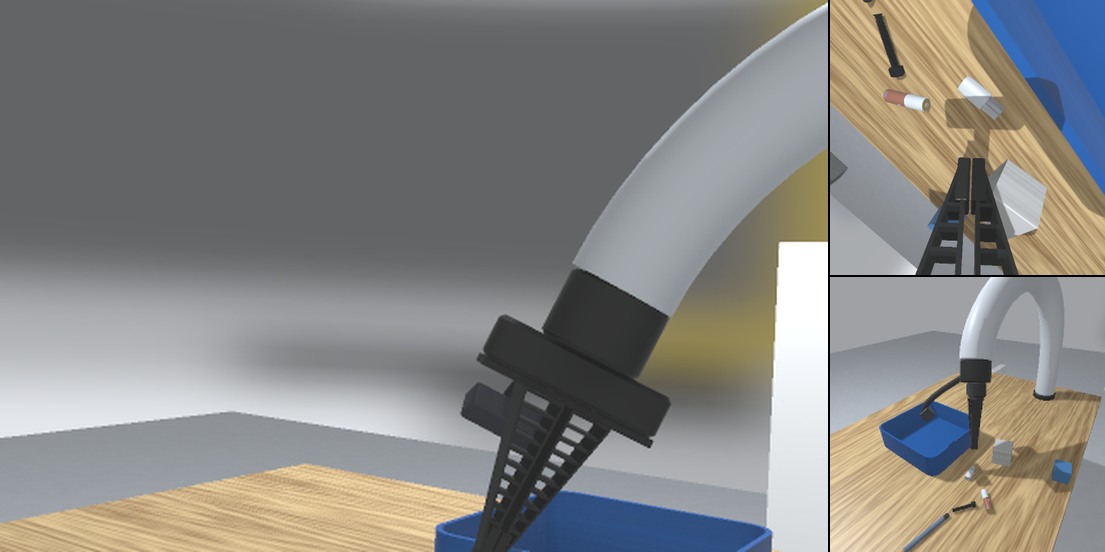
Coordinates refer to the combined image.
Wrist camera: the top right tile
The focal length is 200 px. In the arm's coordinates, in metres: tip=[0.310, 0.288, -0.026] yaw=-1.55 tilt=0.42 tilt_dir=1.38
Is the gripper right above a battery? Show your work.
Battery: pixel (907, 100)
Going straight down, the gripper lands at: (1005, 112)
Error right in the picture: about -0.095 m
Error up in the picture: about -0.007 m (measured in the arm's xy plane; from this camera angle, the point appears above the landing spot)
Picture right, in the arm's axes = (cos(yaw), sin(yaw)) = (cos(-1.55), sin(-1.55)) = (0.021, -1.000)
Picture up, in the arm's axes = (-sin(yaw), cos(yaw)) = (1.000, 0.021)
Move = error right * picture right + error up * picture up = -0.095 * (0.021, -1.000) + (-0.007) * (1.000, 0.021) = (-0.009, 0.095) m
Target = tip + move = (0.310, 0.288) + (-0.009, 0.095) = (0.301, 0.383) m
Length of the move = sqrt((-0.009)^2 + 0.095^2) = 0.095 m
Lined up (within 0.02 m)? 0.095 >= 0.02, so no
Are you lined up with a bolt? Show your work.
Bolt: pixel (888, 46)
Going straight down, the gripper lands at: (1005, 112)
Error right in the picture: about -0.109 m
Error up in the picture: about 0.040 m
Picture right, in the arm's axes = (cos(yaw), sin(yaw)) = (cos(-1.55), sin(-1.55)) = (0.021, -1.000)
Picture up, in the arm's axes = (-sin(yaw), cos(yaw)) = (1.000, 0.021)
Move = error right * picture right + error up * picture up = -0.109 * (0.021, -1.000) + 0.040 * (1.000, 0.021) = (0.038, 0.110) m
Target = tip + move = (0.310, 0.288) + (0.038, 0.110) = (0.348, 0.398) m
Length of the move = sqrt(0.038^2 + 0.110^2) = 0.116 m
Lined up (within 0.02 m)? 0.116 >= 0.02, so no
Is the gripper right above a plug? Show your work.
Plug: pixel (980, 97)
Going straight down, the gripper lands at: (1005, 112)
Error right in the picture: about -0.018 m
Error up in the picture: about 0.016 m
Picture right, in the arm's axes = (cos(yaw), sin(yaw)) = (cos(-1.55), sin(-1.55)) = (0.021, -1.000)
Picture up, in the arm's axes = (-sin(yaw), cos(yaw)) = (1.000, 0.021)
Move = error right * picture right + error up * picture up = -0.018 * (0.021, -1.000) + 0.016 * (1.000, 0.021) = (0.016, 0.018) m
Target = tip + move = (0.310, 0.288) + (0.016, 0.018) = (0.326, 0.306) m
Length of the move = sqrt(0.016^2 + 0.018^2) = 0.024 m
Lined up (within 0.02 m)? 0.024 >= 0.02, so no
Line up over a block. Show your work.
Block: pixel (1017, 198)
Going straight down, the gripper lands at: (1005, 112)
Error right in the picture: about 0.032 m
Error up in the picture: about -0.061 m
Picture right, in the arm's axes = (cos(yaw), sin(yaw)) = (cos(-1.55), sin(-1.55)) = (0.021, -1.000)
Picture up, in the arm's axes = (-sin(yaw), cos(yaw)) = (1.000, 0.021)
Move = error right * picture right + error up * picture up = 0.032 * (0.021, -1.000) + (-0.061) * (1.000, 0.021) = (-0.060, -0.033) m
Target = tip + move = (0.310, 0.288) + (-0.060, -0.033) = (0.250, 0.255) m
Length of the move = sqrt((-0.060)^2 + (-0.033)^2) = 0.068 m
Already lined up (within 0.02 m)? 0.068 >= 0.02, so no
